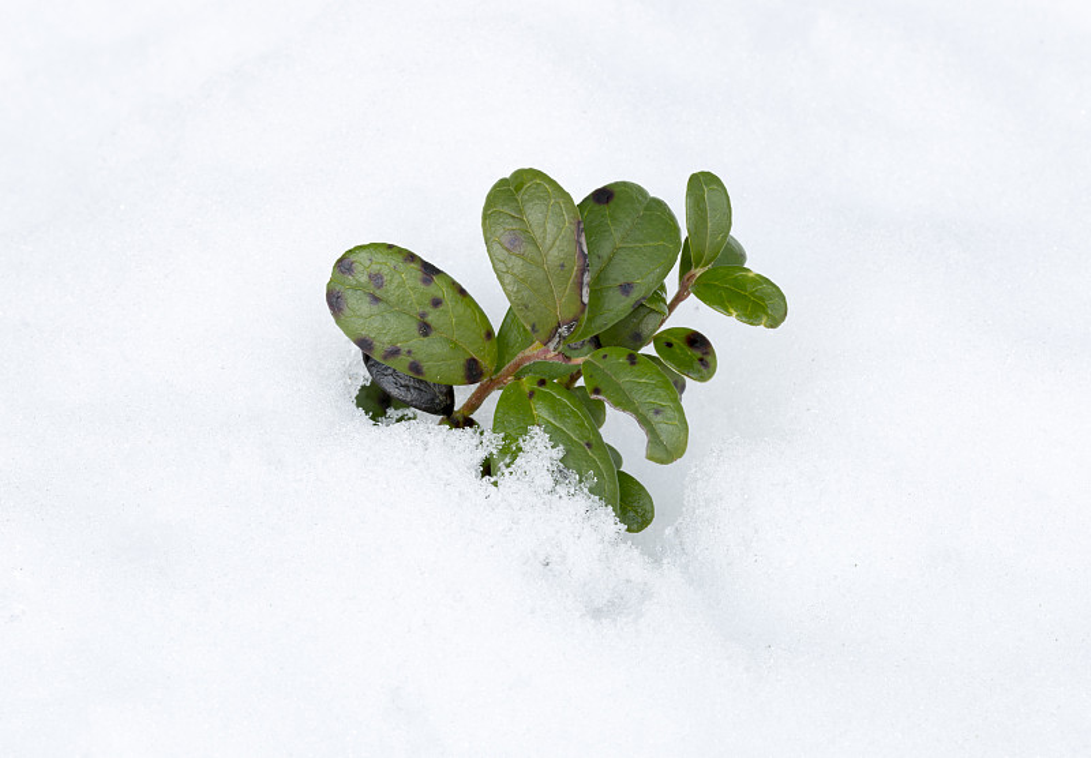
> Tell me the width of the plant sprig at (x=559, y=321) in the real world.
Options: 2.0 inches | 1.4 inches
2.0 inches
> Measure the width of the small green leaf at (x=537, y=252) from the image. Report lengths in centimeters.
1.1 centimeters
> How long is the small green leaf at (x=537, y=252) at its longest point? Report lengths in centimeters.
2.0 centimeters
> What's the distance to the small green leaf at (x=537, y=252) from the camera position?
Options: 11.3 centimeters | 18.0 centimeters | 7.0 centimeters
18.0 centimeters
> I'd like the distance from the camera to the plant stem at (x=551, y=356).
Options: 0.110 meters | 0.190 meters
0.190 meters
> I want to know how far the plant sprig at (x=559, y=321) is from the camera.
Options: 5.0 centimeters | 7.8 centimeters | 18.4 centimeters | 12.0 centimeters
18.4 centimeters
